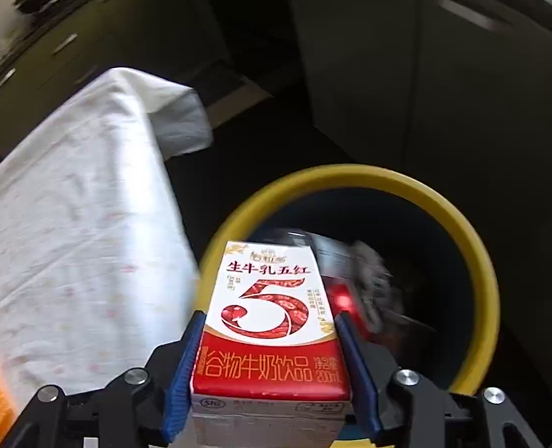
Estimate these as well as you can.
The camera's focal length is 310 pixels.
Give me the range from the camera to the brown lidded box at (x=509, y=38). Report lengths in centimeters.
Not visible
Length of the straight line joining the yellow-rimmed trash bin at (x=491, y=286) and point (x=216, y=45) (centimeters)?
158.4 cm
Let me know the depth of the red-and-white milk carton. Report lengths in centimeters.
10.6 cm
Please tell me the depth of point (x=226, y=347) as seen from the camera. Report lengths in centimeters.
9.7 cm
